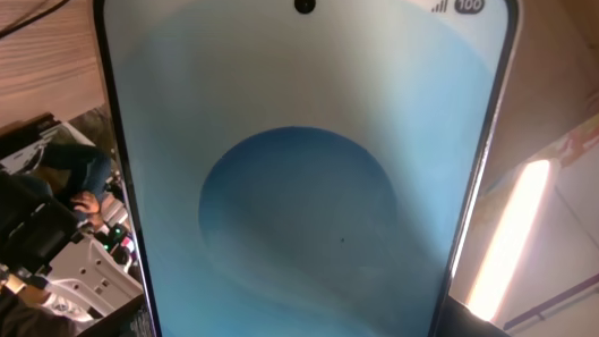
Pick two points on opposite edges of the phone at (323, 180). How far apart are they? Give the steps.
Real size ≈ 7.5 cm
Edge pixels: (125, 180), (478, 180)
Size in the image = 478 − 125 = 353 px
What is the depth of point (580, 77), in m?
0.796
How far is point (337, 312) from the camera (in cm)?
9.0
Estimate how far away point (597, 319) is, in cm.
230.4
